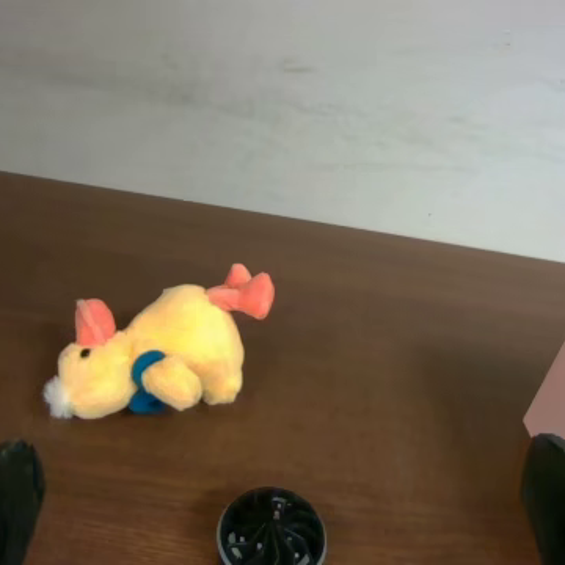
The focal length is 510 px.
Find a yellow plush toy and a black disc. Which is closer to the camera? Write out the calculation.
Yellow plush toy: at (156, 366), depth ~ 29.9 cm
Black disc: at (272, 532), depth ~ 23.6 cm
Comparison: 23.6 < 29.9
Closer: black disc
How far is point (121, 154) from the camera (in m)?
0.594
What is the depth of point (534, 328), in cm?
48.0
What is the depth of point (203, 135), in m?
0.576
